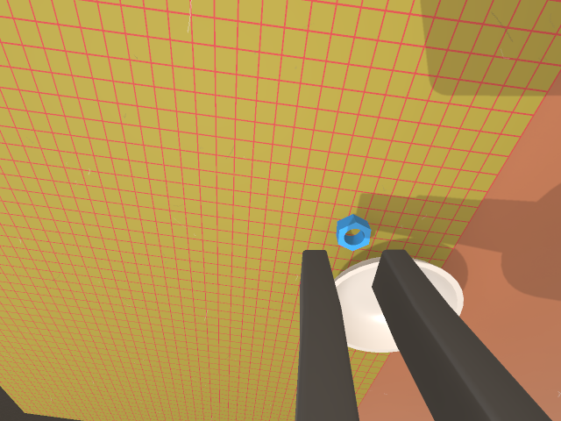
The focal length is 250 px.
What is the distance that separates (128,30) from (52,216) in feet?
0.38

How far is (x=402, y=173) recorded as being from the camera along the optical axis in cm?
11.9

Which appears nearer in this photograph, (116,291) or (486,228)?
(486,228)

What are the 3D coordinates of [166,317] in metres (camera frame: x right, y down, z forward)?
(-0.086, 0.081, 0.187)

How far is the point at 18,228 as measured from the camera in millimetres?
152

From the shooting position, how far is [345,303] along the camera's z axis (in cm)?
16.0

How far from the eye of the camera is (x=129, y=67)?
4.10 inches

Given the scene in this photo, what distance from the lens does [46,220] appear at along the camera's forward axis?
0.485ft

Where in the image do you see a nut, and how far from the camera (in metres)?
(354, 239), 0.136 metres

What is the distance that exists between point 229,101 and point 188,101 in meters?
0.02

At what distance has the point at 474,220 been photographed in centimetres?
13.2

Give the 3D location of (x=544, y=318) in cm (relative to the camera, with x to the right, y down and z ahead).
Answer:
(17.6, 7.2, 16.5)

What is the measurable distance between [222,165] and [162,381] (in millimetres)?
233

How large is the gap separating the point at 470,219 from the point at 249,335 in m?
0.17

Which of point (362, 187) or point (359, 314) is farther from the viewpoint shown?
point (359, 314)

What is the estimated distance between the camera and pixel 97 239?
152 millimetres

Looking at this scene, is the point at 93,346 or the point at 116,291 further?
the point at 93,346

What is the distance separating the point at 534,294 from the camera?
0.15 meters
